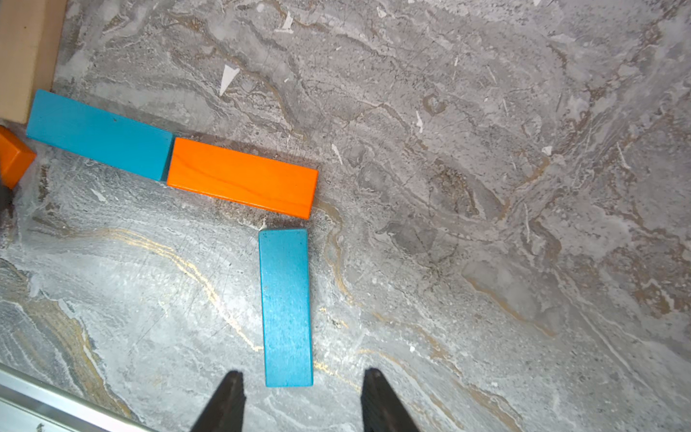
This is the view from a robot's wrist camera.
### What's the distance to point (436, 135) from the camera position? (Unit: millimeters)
214 millimeters

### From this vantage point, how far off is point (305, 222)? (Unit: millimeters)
209 millimeters

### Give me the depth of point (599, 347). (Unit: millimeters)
228 millimeters

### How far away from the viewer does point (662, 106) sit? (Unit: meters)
0.225 meters

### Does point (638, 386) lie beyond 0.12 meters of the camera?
yes

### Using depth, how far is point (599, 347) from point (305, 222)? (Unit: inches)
7.8 inches

